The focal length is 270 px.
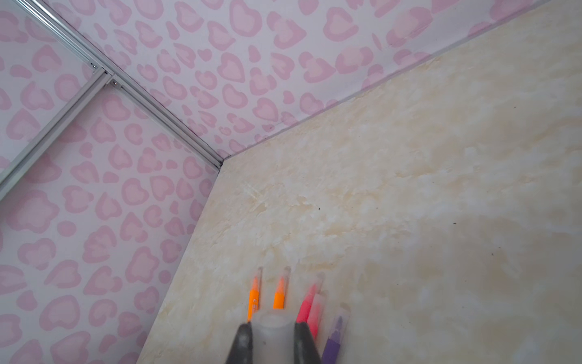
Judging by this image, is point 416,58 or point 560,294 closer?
point 560,294

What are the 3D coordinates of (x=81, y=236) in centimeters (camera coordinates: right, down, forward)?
(-50.0, 12.0, 61.0)

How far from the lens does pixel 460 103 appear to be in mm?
404

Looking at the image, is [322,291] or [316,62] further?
[316,62]

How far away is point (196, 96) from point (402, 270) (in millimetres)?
654

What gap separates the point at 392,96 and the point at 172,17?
492mm

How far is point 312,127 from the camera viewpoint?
0.626 m

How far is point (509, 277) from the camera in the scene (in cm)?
26.3

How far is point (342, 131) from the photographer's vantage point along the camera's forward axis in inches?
21.57

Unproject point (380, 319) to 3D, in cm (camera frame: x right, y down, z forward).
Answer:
(9.8, 14.3, 31.1)

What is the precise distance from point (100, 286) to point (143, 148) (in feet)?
1.168

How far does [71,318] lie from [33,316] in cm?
6.9

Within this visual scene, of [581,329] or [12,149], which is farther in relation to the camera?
[12,149]

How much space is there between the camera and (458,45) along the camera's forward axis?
1.572 feet

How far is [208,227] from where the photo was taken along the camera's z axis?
69.0 centimetres

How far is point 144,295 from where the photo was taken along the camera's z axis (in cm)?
69.0

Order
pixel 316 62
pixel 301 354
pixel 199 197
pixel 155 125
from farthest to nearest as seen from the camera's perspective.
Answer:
1. pixel 199 197
2. pixel 155 125
3. pixel 316 62
4. pixel 301 354

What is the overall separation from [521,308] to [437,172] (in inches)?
6.50

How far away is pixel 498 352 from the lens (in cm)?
24.0

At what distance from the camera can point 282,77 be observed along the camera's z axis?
63.7 cm

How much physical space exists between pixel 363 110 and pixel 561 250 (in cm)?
35.1

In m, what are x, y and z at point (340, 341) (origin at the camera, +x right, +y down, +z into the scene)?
(0.056, 0.174, 0.322)

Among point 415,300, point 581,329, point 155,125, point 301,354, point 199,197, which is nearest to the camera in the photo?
point 301,354
